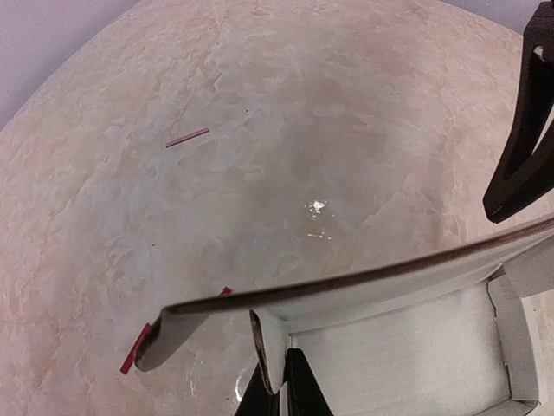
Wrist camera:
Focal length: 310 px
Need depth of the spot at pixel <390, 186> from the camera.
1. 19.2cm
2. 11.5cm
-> 1
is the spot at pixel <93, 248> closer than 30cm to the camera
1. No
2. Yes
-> 2
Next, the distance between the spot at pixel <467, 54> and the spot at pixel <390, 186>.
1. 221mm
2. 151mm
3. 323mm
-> 1
